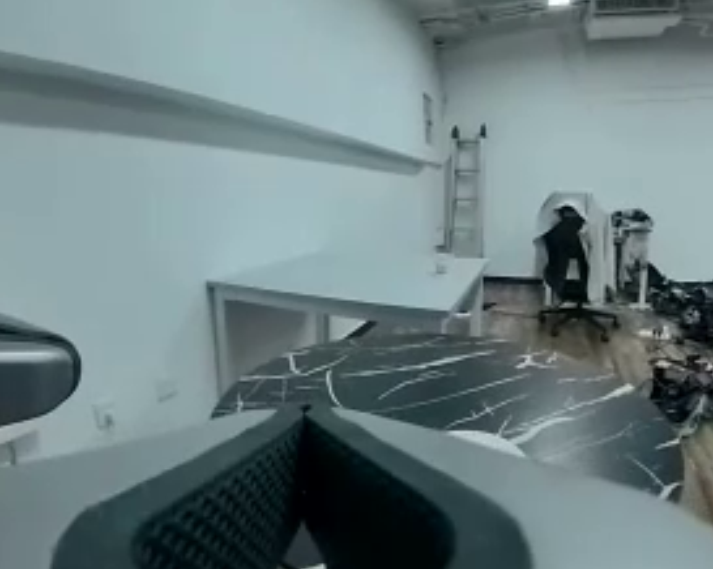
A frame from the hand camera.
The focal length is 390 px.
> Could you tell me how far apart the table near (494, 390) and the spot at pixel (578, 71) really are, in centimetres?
427.9 cm
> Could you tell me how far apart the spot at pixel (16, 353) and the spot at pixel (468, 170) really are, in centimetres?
467.5 cm
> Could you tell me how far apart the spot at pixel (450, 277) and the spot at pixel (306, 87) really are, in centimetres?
117.2 cm
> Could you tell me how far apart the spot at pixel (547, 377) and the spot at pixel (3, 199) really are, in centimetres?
138.5 cm
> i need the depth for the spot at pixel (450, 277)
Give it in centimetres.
158.2 cm
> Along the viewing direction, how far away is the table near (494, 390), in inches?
29.9 in
